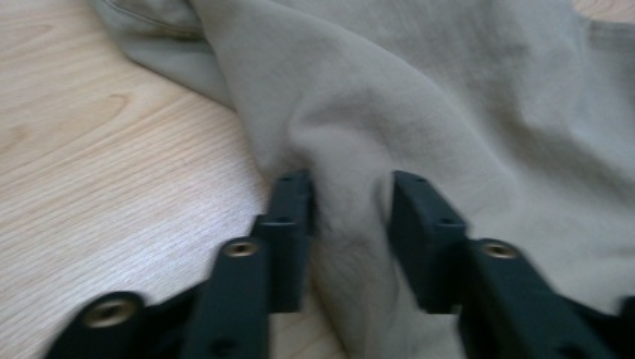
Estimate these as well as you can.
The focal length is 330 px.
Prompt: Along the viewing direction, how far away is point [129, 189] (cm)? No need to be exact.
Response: 13 cm

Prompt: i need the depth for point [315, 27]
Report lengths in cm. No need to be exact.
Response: 13 cm

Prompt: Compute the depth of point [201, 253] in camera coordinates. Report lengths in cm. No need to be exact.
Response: 12 cm

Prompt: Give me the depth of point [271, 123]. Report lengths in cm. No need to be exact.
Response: 13 cm

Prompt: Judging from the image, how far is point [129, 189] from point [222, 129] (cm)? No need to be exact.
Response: 5 cm

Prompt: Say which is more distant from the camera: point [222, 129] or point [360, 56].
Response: point [222, 129]

